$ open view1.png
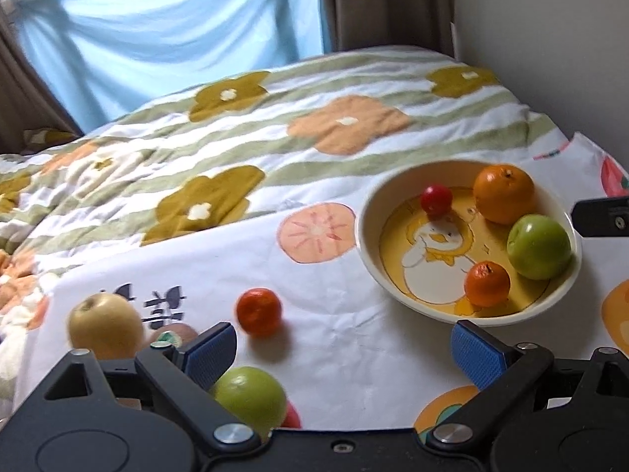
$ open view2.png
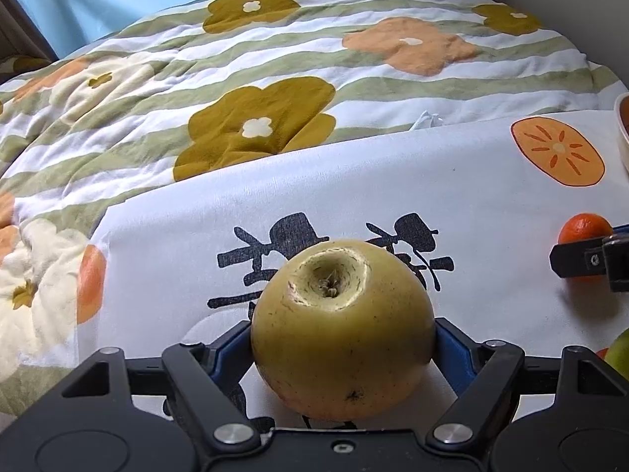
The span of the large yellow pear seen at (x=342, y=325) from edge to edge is 0.063 meters.
